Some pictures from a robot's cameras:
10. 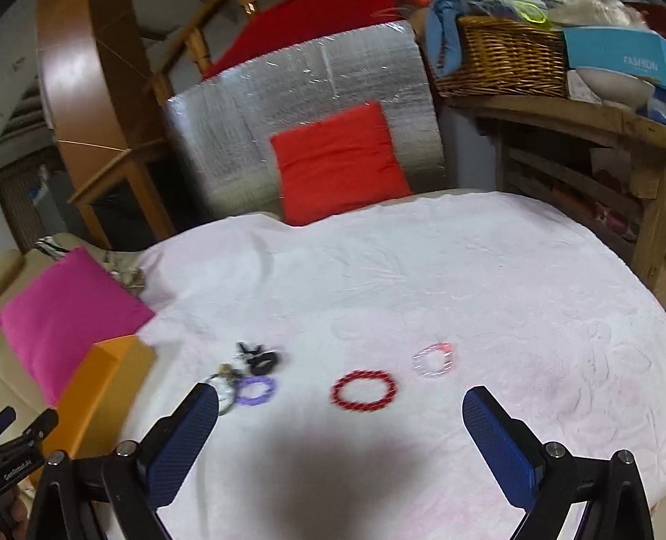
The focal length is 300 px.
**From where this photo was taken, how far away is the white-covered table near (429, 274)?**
Close to 17.2 inches.

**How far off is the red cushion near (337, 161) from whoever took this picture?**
That's 35.3 inches.

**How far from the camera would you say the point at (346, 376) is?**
The depth is 12.7 inches.

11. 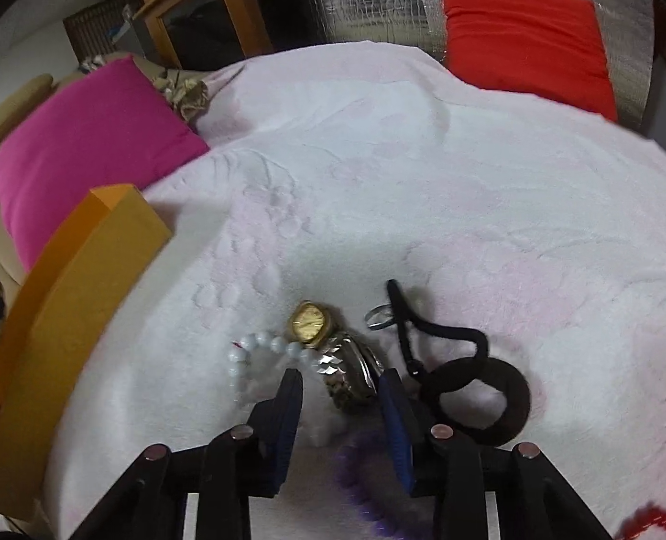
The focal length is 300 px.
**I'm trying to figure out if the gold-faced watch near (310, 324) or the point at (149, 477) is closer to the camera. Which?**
The point at (149, 477) is closest.

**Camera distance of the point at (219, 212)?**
9.3 inches, roughly.

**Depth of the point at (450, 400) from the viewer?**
Looks like 4.2 inches.

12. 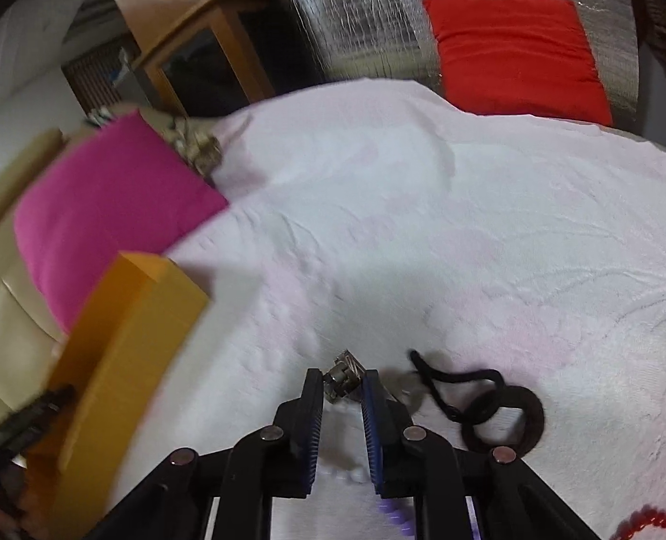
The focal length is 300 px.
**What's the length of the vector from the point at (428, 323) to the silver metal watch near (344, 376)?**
I get 3.1 inches.

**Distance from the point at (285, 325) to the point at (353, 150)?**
Best guess: 11.3 inches.

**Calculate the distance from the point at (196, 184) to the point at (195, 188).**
They're about 0.4 inches apart.

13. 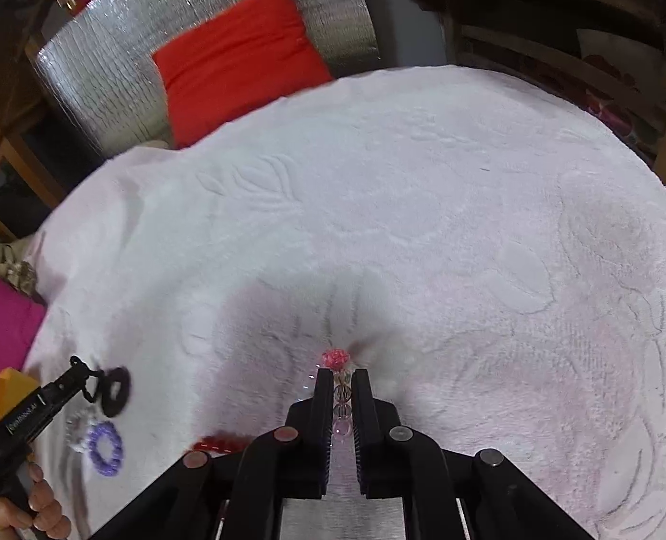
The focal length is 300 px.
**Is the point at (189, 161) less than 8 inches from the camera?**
No.

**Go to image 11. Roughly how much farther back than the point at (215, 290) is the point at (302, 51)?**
Depth difference is 10.4 inches.

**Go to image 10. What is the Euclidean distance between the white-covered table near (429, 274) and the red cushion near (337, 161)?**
Best guess: 23.3 inches.

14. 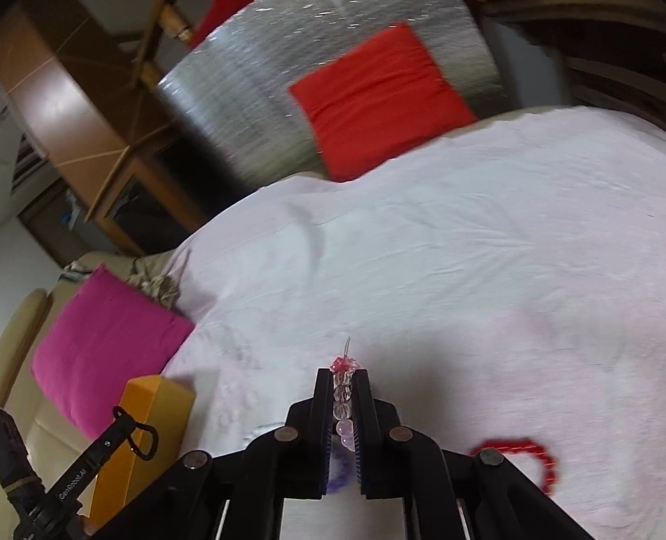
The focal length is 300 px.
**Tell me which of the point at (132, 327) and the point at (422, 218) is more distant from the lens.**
Probably the point at (132, 327).

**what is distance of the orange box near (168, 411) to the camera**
The orange box near (168, 411) sits about 12.8 inches away.

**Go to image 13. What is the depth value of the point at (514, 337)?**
About 5.2 inches.

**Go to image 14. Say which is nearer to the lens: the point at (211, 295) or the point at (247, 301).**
That would be the point at (247, 301).

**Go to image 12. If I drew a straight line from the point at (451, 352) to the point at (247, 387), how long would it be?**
Around 5.6 inches, point to point.

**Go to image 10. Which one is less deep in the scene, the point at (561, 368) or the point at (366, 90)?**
The point at (561, 368), by the look of it.

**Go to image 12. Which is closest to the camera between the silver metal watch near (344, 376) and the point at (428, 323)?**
Pretty sure it's the silver metal watch near (344, 376).

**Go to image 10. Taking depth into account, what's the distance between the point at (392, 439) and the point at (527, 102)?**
It's about 26.3 inches.

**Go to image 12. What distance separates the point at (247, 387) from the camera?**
I'd say 7.6 inches.

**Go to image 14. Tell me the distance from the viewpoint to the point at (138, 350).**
Maybe 19.7 inches.

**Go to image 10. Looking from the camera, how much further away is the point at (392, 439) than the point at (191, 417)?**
Depth difference is 6.3 inches.

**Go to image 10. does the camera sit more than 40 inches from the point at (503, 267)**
No.

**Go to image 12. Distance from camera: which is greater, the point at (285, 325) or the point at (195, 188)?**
The point at (195, 188) sits farther back.

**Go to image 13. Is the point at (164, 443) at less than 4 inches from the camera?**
No.

